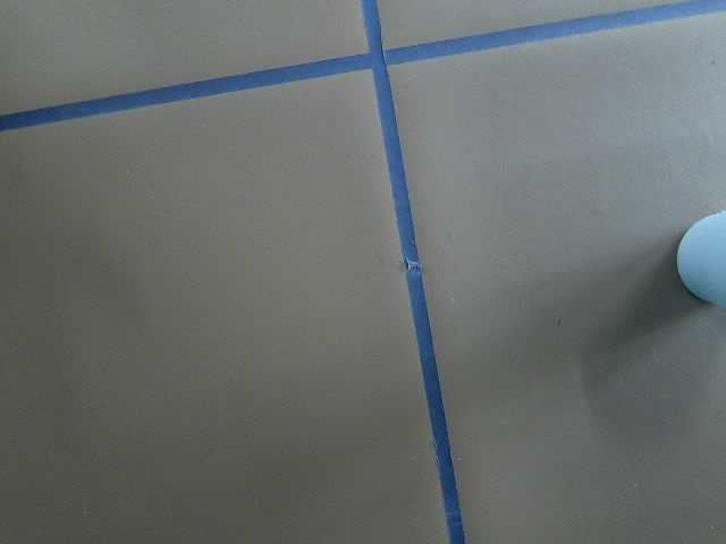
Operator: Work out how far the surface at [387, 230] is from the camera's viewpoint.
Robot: 34.3 centimetres
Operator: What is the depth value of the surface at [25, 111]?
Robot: 33.8 centimetres
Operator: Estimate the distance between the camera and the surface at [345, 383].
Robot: 34.7 centimetres
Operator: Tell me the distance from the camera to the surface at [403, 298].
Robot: 34.5 centimetres
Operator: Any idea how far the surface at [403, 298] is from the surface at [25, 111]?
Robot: 27.2 centimetres
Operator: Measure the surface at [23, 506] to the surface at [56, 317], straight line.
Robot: 12.8 centimetres
